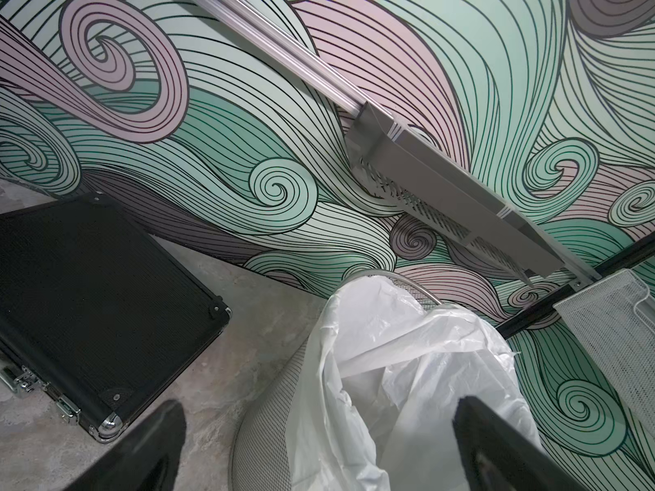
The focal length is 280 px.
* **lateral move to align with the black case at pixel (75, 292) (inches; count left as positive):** 12
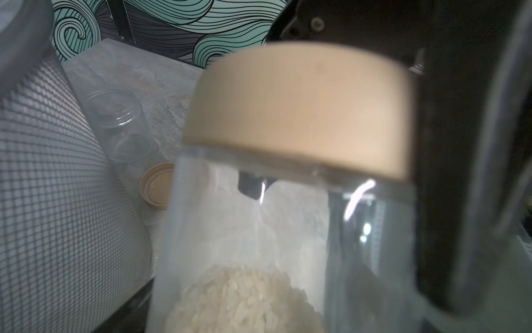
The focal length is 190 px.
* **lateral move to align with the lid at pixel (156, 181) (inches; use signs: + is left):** 8
